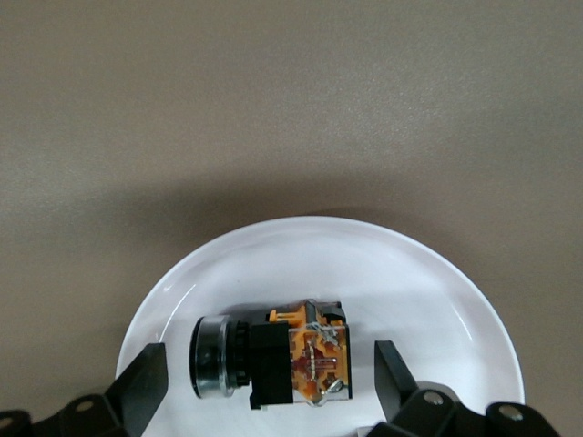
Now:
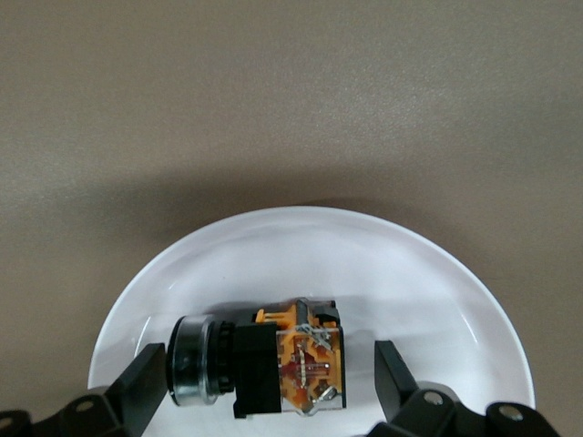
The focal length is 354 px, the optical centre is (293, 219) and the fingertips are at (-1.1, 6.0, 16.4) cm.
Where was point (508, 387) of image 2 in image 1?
[501, 382]
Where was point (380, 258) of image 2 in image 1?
[381, 262]
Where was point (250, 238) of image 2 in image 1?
[262, 245]
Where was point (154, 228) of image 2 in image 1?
[174, 237]
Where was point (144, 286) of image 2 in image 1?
[166, 290]
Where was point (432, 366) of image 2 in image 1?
[431, 362]
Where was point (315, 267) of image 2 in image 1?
[322, 270]
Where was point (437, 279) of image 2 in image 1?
[434, 281]
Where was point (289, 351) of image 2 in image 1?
[300, 347]
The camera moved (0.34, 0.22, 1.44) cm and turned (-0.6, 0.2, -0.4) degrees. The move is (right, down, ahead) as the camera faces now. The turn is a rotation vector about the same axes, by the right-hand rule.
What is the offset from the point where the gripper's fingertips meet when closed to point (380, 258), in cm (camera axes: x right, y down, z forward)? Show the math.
Match in image 1: (381, 262)
Lens distortion: small
Without the rotation = (381, 262) rotated by (0.6, -0.2, 0.4) degrees = (379, 259)
Disparity in x = 379 - 380 = -1 px, too small to triangulate
Estimated depth ≈ 14.4 cm
Right of the camera = (x - centre x) × depth / focal length = (380 - 293) × 14.4 / 354 = 3.5 cm
Down from the camera = (y - centre y) × depth / focal length = (258 - 219) × 14.4 / 354 = 1.6 cm
Offset = (right, down, depth) - fingertips = (3.5, 1.6, 14.4) - (-1.1, 6.0, 16.4) = (4.6, -4.4, -2.0) cm
Would closing now pinch that exact spot? no
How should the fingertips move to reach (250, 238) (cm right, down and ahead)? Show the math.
Match in image 1: (262, 245)
Lens distortion: small
Without the rotation = (262, 245) rotated by (0.6, -0.2, 0.4) degrees = (261, 241)
Disparity in x = 261 - 250 = 11 px
Pixels from centre = 261 - 293 = -32 px
Depth = (focal length × move right - pixels from centre × move ahead) / disparity = (354 × 0.34 - (-32) × 1.44) / 11 = (120.36 - (-46.08)) / 11 = 166.44 / 11 = 15.1 cm
Right of the camera = (x - centre x) × depth / focal length = (250 - 293) × 15.1 / 354 = -1.8 cm
Down from the camera = (y - centre y) × depth / focal length = (238 - 219) × 15.1 / 354 = 0.8 cm
Offset = (right, down, depth) - fingertips = (-1.8, 0.8, 15.1) - (-1.1, 6.0, 16.4) = (-0.7, -5.2, -1.3) cm
Would closing now pinch that exact spot? no
